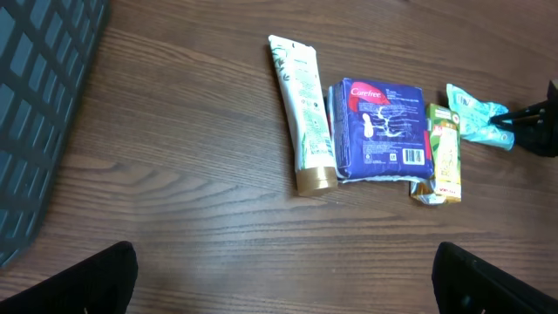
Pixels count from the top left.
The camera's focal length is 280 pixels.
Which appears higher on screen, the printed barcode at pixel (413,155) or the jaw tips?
In the shot, the printed barcode at pixel (413,155) appears higher than the jaw tips.

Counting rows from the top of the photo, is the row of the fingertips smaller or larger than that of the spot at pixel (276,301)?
The row number is smaller for the fingertips.

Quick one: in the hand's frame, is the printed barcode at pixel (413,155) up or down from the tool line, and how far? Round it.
The up/down offset of the printed barcode at pixel (413,155) from the tool axis, in the tool frame, is 0.08 meters down.

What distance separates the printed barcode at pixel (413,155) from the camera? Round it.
The camera is separated from the printed barcode at pixel (413,155) by 0.35 meters.

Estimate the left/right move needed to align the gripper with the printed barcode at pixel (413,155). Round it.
Taken left-right from the claw, the printed barcode at pixel (413,155) is located 0.17 meters to the right.

